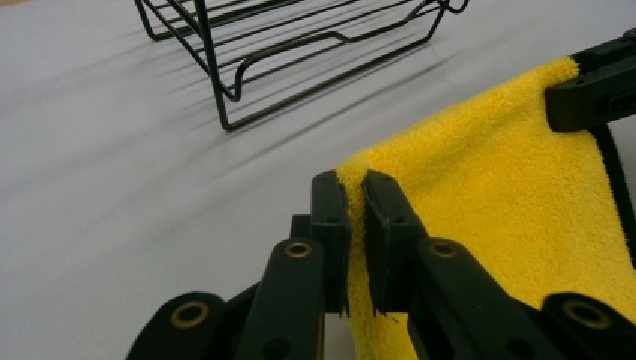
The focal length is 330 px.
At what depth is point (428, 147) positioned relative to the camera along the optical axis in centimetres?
10.8

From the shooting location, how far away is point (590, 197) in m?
0.14

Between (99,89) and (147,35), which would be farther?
(147,35)

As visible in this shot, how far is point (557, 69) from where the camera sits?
13.8cm

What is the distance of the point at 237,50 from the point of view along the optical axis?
24.6 centimetres

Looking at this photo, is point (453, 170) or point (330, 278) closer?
point (330, 278)

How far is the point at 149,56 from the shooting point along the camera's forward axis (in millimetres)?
229

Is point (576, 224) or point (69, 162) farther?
point (69, 162)

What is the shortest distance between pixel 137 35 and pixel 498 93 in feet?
0.81

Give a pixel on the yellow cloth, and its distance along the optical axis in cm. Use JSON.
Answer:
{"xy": [509, 195], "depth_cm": 14.1}

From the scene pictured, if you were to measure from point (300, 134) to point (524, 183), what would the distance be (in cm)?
12.5

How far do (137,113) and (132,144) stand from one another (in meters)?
0.03

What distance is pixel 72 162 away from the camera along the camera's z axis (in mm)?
175

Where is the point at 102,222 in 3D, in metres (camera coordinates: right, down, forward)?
(-0.106, 0.021, 0.159)

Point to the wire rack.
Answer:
[300, 51]

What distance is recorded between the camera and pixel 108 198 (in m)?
0.17

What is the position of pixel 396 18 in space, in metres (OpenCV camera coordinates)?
(0.073, -0.151, 0.302)

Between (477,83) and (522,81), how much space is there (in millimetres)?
142

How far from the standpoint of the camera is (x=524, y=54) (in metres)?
0.29
